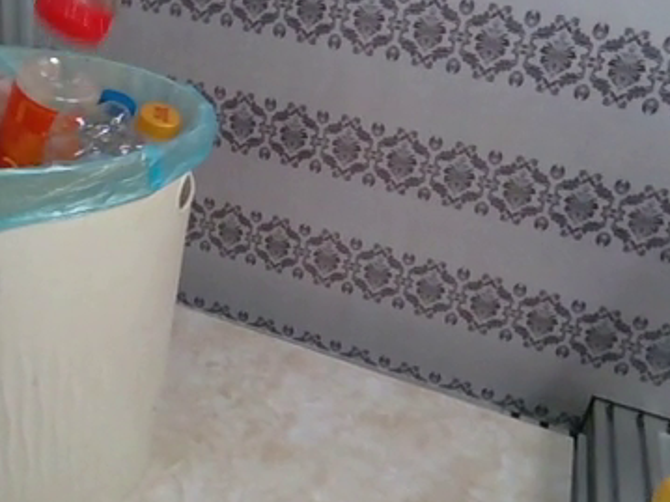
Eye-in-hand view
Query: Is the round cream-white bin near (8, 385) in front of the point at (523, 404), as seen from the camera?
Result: Yes.
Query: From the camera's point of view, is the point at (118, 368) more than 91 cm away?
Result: No.
